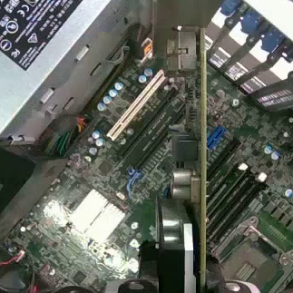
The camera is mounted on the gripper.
Estimate how far from the lens the motherboard at x=284, y=185 is.
The motherboard at x=284, y=185 appears at a camera distance of 37.1 cm.

From where the camera is, is point x=172, y=225 the more distant one compared to point x=254, y=98? Reply YES or NO.
NO.

how far is point x=172, y=225 from the motherboard at x=284, y=185 in real life
distance from the motherboard at x=284, y=185 to point x=172, y=225 is roughly 27.9 cm

I'm checking: point x=234, y=106 further than 60 cm from the camera? Reply YES or NO.
NO.

Tell me the distance from the viewpoint to point x=155, y=88.
Looking through the camera, point x=155, y=88 is about 37.1 cm away.

the camera and point x=50, y=162 less than 20 cm apart? Reply YES or NO.
NO.

Estimate depth: point x=270, y=202.
The depth of point x=270, y=202 is 37.2 cm.

For this image, determine the depth of point x=242, y=153.
The distance between the lens and point x=242, y=153 is 37.1 cm.

